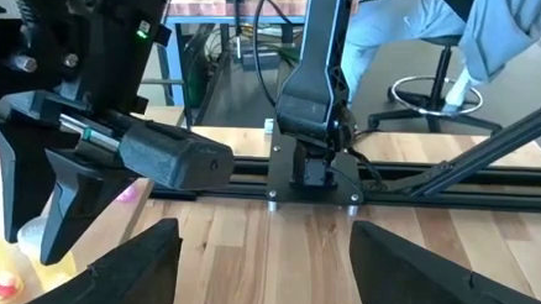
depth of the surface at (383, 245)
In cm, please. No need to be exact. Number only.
9
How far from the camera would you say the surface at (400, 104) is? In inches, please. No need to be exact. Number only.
92
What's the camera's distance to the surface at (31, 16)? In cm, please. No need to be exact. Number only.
17
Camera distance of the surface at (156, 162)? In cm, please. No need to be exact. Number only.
20
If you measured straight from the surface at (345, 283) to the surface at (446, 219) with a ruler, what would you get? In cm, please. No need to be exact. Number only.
17
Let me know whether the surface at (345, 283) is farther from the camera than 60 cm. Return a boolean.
False
